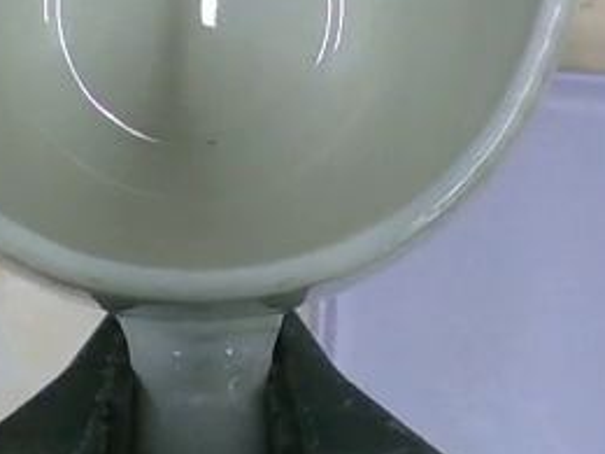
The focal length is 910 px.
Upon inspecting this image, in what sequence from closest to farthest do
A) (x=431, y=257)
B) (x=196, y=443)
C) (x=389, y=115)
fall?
(x=196, y=443), (x=389, y=115), (x=431, y=257)

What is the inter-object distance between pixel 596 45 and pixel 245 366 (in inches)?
9.99

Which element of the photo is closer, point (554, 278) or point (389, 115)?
point (389, 115)

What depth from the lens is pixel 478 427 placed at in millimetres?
309

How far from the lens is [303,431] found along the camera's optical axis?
3.70 inches

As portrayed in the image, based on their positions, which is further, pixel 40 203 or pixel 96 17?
pixel 96 17

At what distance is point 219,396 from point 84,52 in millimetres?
63

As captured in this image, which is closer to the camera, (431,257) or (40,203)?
(40,203)

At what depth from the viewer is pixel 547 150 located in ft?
1.04

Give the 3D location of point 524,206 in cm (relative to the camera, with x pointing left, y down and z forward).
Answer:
(-7.4, -0.7, 31.5)

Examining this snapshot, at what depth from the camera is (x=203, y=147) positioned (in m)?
0.14

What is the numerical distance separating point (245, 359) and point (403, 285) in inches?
7.91

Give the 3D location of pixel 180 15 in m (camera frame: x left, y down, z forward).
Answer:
(0.020, -0.034, 0.144)

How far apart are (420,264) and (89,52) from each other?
0.610 feet

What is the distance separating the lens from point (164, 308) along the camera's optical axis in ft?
0.33

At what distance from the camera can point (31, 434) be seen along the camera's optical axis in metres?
0.09

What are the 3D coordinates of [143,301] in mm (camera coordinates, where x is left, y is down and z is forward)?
(18, 8, 98)

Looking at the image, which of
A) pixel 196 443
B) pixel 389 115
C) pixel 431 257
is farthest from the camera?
pixel 431 257

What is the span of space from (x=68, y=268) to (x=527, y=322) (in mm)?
241

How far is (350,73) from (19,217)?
62mm

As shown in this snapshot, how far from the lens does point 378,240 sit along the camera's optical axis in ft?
0.33

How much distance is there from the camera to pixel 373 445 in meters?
0.09

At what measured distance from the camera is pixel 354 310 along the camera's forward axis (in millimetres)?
303
